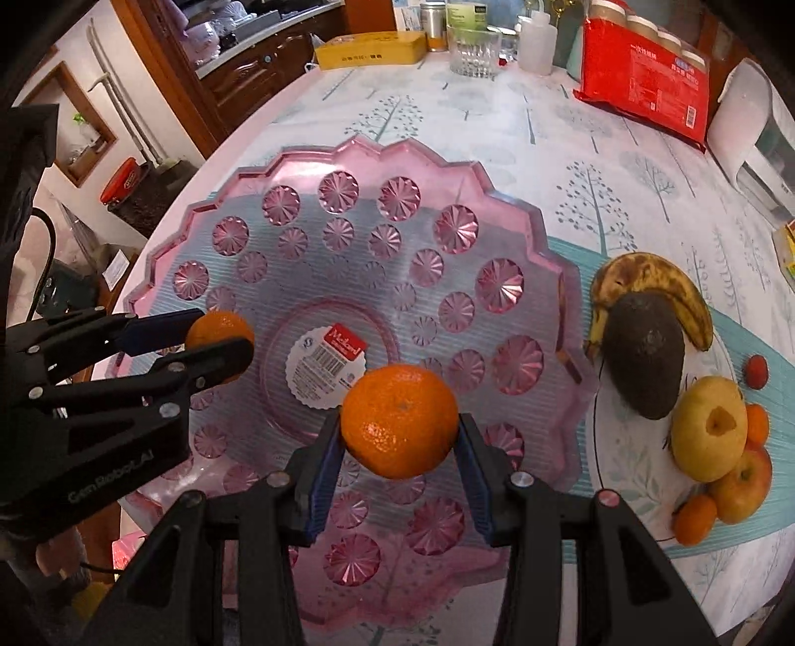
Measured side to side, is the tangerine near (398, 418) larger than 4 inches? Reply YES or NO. NO.
